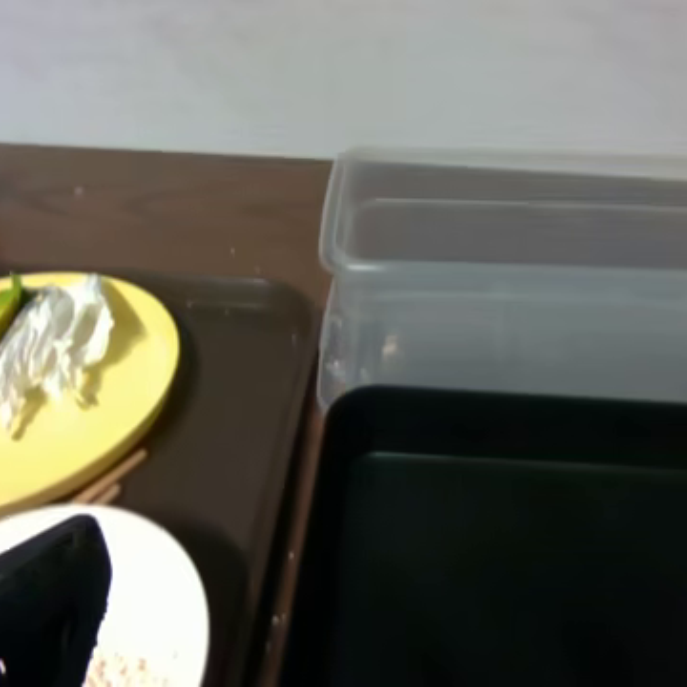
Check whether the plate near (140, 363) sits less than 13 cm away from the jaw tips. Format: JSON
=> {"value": false}
